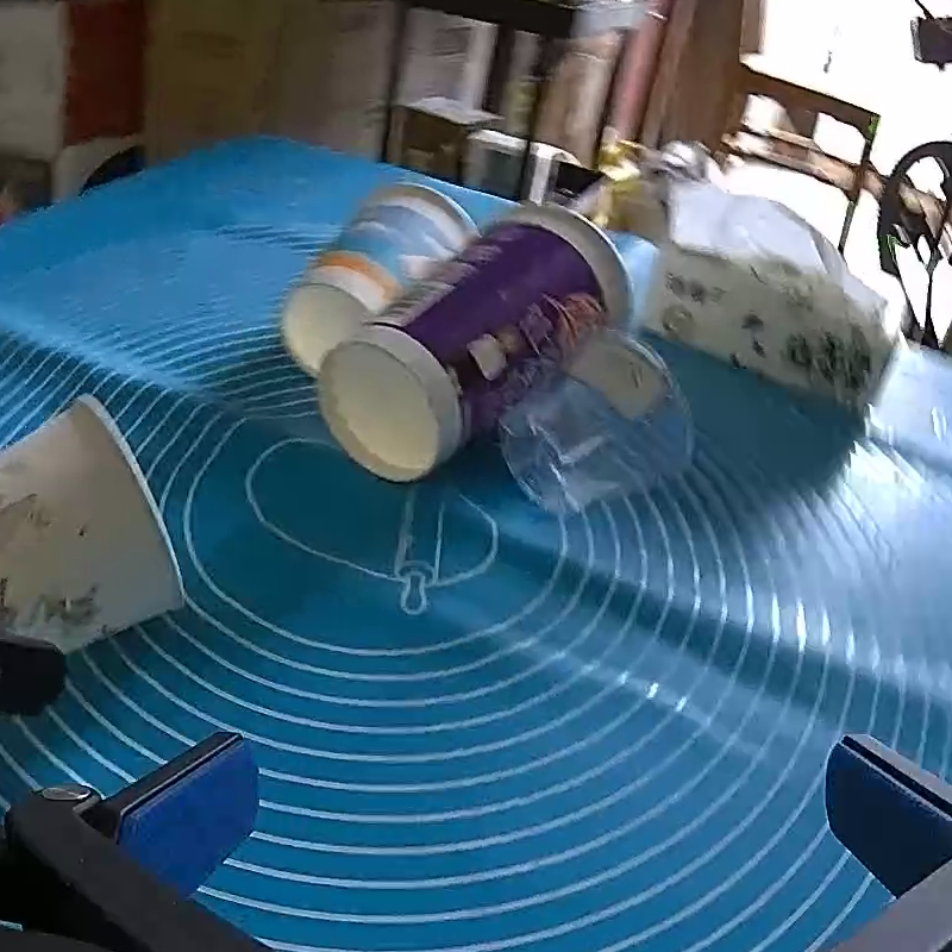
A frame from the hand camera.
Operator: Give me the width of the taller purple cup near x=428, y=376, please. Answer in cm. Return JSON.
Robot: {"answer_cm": 5.5}
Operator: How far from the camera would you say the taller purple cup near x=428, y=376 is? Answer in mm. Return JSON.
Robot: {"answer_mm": 280}
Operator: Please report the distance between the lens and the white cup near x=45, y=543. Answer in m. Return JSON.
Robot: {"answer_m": 0.195}
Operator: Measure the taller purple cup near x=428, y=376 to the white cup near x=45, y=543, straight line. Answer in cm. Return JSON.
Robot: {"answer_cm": 13.2}
